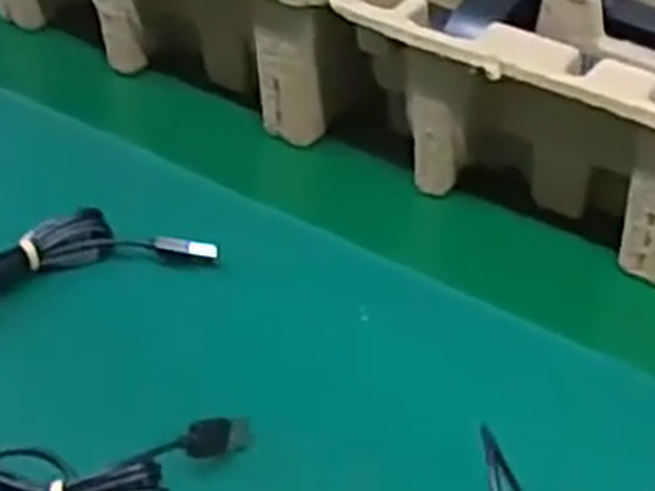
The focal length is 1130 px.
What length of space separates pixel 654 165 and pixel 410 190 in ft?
0.522

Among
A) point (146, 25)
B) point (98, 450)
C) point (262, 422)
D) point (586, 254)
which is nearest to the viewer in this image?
point (262, 422)

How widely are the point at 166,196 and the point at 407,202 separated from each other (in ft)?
0.453

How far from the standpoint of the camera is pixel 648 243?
0.578 meters

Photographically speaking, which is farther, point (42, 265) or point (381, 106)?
point (381, 106)

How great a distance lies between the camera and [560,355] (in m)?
0.547

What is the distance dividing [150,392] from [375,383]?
0.126 meters

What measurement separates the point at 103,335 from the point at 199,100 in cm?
21.2

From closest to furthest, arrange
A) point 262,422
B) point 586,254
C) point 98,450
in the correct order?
1. point 262,422
2. point 98,450
3. point 586,254

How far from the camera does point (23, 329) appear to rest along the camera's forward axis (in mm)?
558

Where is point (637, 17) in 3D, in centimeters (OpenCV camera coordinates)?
(17.3, -12.7, 62.7)

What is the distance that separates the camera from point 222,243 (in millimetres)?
582

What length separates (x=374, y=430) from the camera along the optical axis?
511mm

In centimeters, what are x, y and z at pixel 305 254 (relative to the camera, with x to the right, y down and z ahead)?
(-1.1, 0.5, 57.2)

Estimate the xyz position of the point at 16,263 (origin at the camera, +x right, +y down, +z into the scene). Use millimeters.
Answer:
(-153, 9, 563)

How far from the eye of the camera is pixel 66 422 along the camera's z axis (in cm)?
55.4

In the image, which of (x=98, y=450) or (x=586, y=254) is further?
(x=586, y=254)

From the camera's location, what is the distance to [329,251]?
57.6cm

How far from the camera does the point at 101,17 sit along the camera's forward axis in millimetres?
708

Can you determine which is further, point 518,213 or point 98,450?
point 518,213

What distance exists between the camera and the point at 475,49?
1.851ft

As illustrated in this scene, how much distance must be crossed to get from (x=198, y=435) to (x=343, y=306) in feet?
0.359

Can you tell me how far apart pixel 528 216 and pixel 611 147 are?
0.066 metres
